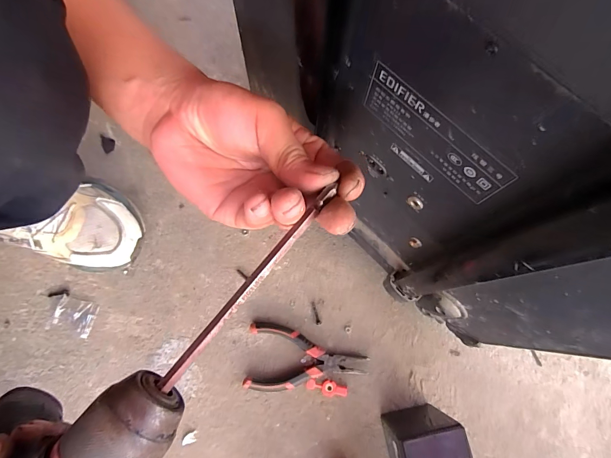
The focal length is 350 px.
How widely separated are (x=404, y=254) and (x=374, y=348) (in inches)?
6.25

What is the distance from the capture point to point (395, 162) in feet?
0.774

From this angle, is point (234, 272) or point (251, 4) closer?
point (251, 4)

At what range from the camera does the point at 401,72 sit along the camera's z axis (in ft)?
0.566

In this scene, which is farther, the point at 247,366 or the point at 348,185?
the point at 247,366

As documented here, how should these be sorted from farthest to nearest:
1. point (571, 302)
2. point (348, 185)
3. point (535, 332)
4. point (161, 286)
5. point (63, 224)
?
point (161, 286)
point (63, 224)
point (535, 332)
point (571, 302)
point (348, 185)

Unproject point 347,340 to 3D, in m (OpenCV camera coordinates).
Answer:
(0.052, 0.138, 0.433)

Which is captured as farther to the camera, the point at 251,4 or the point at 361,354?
the point at 361,354

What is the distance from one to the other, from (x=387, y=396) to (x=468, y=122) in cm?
35.5

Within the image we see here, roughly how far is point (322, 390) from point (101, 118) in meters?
0.472

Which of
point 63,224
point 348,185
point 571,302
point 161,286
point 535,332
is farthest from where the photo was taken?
point 161,286

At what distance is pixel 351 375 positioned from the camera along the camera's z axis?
421mm

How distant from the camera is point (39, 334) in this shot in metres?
0.427

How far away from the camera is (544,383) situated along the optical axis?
1.372 feet

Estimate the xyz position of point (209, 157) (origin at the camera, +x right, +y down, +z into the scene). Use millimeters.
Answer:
(-58, -43, 211)

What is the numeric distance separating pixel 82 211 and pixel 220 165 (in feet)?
0.962

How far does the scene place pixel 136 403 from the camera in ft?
0.470

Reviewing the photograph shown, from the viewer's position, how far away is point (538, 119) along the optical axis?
13.5 centimetres

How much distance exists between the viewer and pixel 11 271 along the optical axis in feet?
1.448

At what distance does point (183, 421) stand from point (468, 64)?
1.458ft

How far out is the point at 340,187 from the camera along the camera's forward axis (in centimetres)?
17.8

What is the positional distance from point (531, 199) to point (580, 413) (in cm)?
39.5

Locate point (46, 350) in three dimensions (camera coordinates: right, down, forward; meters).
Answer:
(-0.313, 0.147, 0.423)
